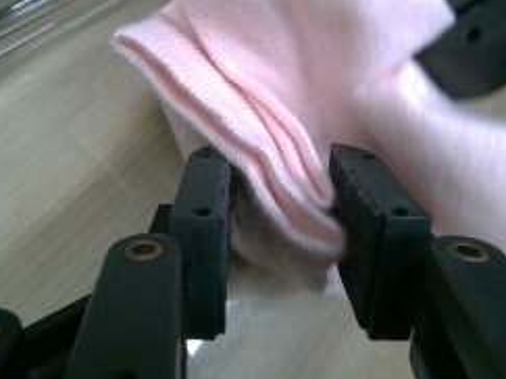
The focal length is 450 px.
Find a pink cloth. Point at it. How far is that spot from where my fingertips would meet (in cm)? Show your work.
Where the fingertips would meet: pixel (290, 191), depth ≈ 11.2 cm
Pink cloth: pixel (298, 98), depth ≈ 8.8 cm
Forward = object depth - fingertip depth = 8.8 - 11.2 = -2.4 cm
Right of the fingertips ≈ 0.0 cm
Down from the fingertips ≈ -1.8 cm
Distance = sqrt(forward^2 + right^2 + down^2) = sqrt((-2.4)^2 + 0.0^2 + (-1.8)^2) = 3.0 cm
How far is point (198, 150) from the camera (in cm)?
8.7
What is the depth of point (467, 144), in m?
0.080
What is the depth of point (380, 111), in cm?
8.4
